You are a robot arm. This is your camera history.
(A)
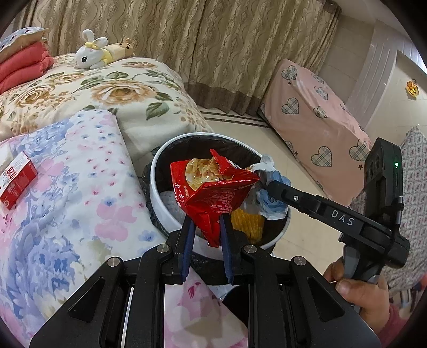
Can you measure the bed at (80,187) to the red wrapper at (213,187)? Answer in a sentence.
In the real scene, the bed at (80,187) and the red wrapper at (213,187) are separated by 187mm, point to point.
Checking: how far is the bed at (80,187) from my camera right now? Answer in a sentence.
The distance between the camera and the bed at (80,187) comes out to 176mm.
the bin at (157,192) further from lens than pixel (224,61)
no
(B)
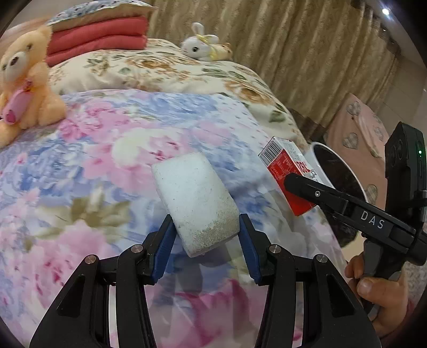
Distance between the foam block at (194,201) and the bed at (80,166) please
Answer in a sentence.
Taking depth into account, the foam block at (194,201) and the bed at (80,166) are 159mm apart.
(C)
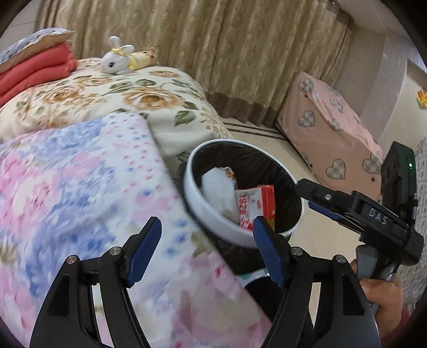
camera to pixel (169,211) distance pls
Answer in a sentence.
Looking through the camera, pixel (169,211) is about 208mm away.
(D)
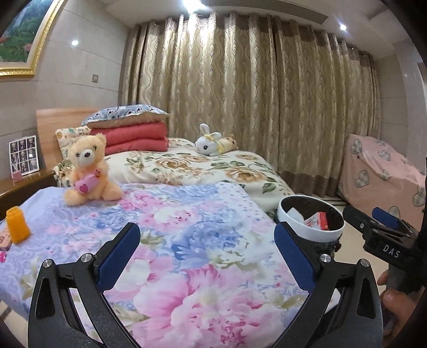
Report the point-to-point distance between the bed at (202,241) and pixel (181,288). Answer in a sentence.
The distance from the bed at (202,241) to pixel (181,288) is 121mm.
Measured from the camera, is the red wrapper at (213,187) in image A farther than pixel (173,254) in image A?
yes
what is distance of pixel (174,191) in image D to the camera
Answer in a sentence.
The camera depth at pixel (174,191) in image D is 551mm.
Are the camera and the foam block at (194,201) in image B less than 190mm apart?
yes
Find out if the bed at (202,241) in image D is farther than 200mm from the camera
yes
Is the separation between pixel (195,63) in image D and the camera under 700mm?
no
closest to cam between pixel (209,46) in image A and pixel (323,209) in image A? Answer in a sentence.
Measured from the camera, the closer of pixel (209,46) in image A and pixel (323,209) in image A is pixel (323,209) in image A.
